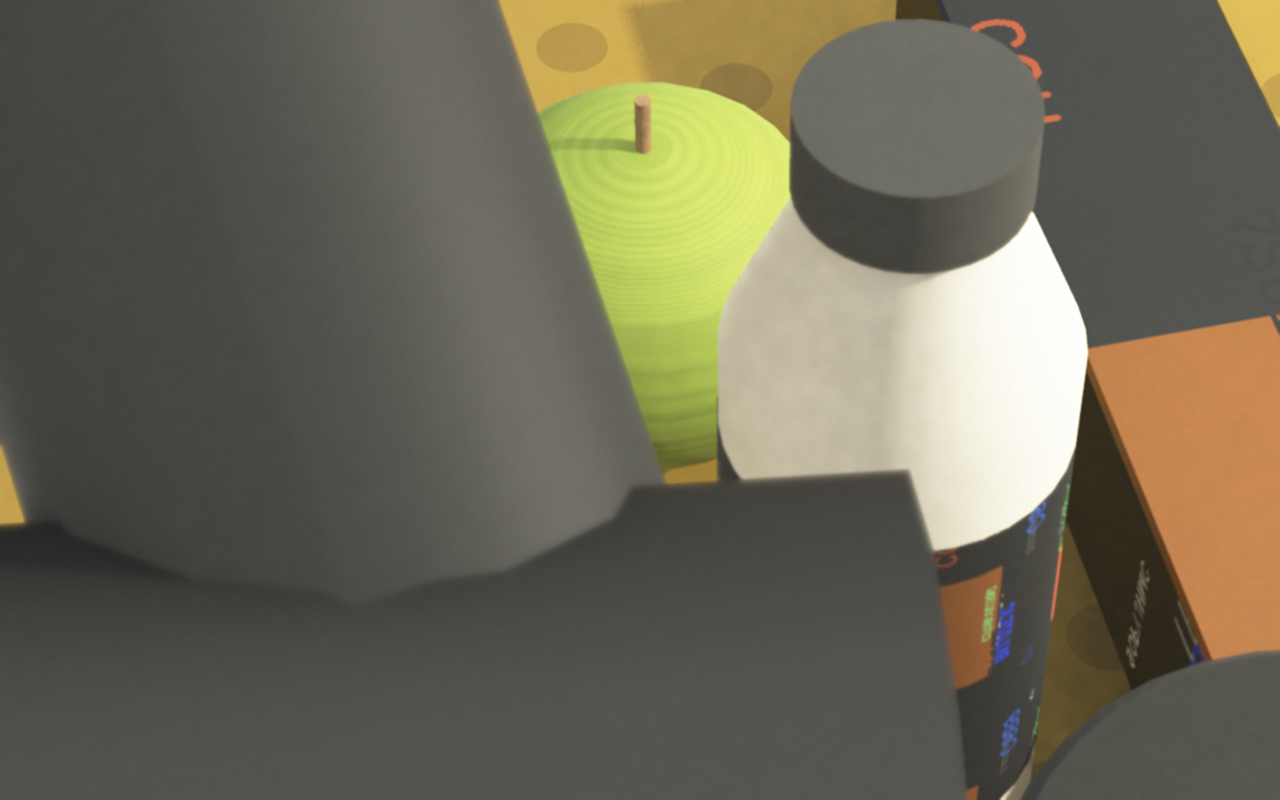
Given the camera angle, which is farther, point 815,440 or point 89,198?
point 815,440

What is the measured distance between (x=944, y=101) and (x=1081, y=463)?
0.130 metres

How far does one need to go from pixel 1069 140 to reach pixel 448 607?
299 millimetres

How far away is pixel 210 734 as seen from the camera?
23.4cm

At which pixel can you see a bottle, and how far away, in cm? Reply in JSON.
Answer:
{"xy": [923, 343], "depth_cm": 39.4}

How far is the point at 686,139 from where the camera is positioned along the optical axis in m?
0.498

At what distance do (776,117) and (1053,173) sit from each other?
0.077 meters

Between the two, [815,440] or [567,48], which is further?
[567,48]

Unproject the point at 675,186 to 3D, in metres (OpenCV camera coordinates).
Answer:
(0.005, -0.032, 0.492)

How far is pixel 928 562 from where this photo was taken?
24.3cm

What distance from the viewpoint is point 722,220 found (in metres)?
0.491

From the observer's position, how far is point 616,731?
23.3cm

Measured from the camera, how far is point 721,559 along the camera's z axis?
0.244 metres

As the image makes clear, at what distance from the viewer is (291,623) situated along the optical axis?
0.787ft

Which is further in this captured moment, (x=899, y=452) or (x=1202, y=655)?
(x=1202, y=655)

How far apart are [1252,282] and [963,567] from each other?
0.106 m

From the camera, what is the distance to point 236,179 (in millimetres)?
248

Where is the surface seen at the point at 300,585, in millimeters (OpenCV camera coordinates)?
(-25, 14, 242)
